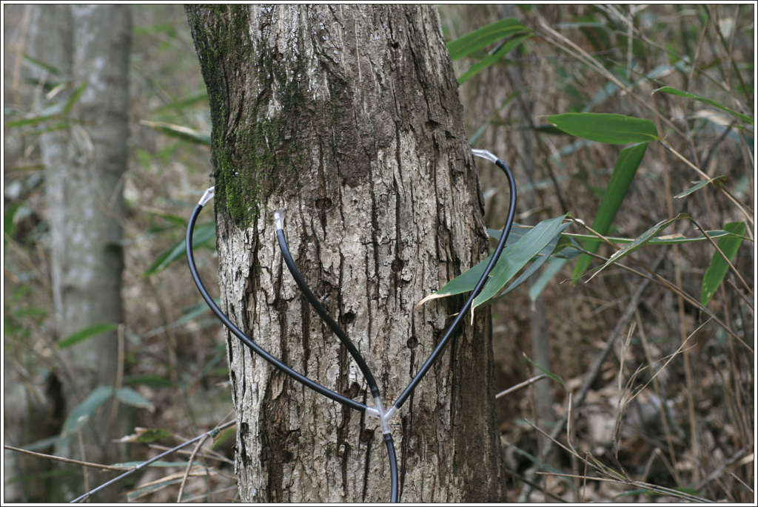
Grasp planning: width of the thin branch near 520,386, in cm? Tell me briefly. -> The span of the thin branch near 520,386 from edge to edge is 0.5 cm.
